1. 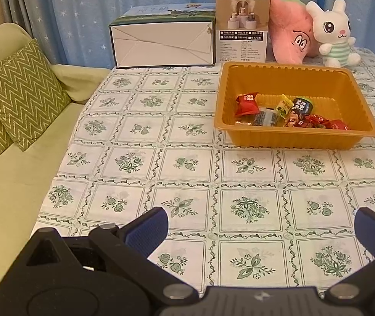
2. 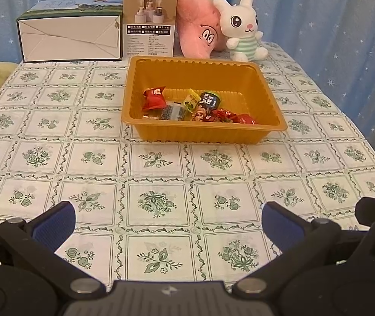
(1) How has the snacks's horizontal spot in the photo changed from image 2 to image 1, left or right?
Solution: Right.
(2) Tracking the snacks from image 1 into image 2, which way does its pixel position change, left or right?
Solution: Left.
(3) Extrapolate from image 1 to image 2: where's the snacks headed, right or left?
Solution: Left.
